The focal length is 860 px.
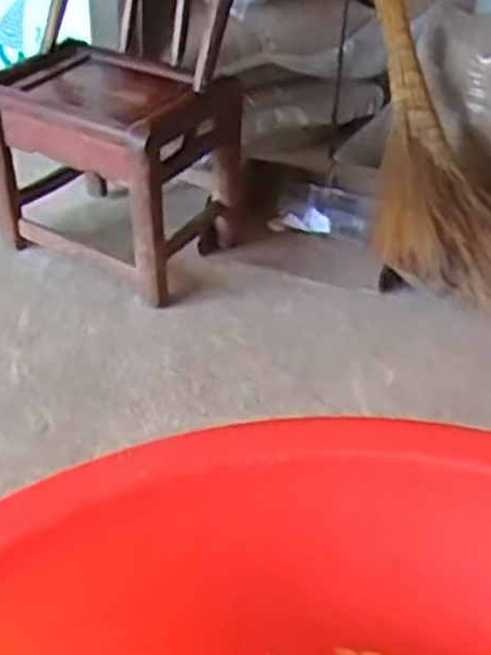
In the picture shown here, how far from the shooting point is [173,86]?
1.313 meters

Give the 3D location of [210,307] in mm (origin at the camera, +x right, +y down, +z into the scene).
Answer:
(-56, -32, 1340)

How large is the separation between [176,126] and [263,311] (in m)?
0.309

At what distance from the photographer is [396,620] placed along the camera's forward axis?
18.06 inches

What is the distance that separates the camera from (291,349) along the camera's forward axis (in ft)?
4.150

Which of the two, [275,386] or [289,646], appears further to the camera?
[275,386]

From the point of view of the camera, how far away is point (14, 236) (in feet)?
4.798

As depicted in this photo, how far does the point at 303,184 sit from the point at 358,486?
3.847ft

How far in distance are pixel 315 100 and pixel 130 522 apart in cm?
143.6

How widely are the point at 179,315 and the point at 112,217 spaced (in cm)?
37.3

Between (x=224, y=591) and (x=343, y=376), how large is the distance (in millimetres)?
773

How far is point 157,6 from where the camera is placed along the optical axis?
4.511 feet

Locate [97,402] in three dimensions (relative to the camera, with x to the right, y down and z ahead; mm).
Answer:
(-211, 107, 1209)

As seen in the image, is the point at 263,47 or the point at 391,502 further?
the point at 263,47

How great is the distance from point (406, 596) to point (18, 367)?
0.849 metres

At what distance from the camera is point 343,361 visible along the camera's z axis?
122.5 centimetres

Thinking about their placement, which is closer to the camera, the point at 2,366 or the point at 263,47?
the point at 2,366

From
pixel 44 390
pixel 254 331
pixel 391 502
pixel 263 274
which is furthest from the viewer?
pixel 263 274

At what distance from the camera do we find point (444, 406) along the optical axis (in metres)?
1.248

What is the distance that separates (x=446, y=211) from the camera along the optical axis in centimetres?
136.6

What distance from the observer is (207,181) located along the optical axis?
4.729 ft

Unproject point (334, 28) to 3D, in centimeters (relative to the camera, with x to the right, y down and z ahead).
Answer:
(16.7, -56.5, 165.2)

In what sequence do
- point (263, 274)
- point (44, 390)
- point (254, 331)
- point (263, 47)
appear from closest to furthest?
point (44, 390) < point (254, 331) < point (263, 274) < point (263, 47)
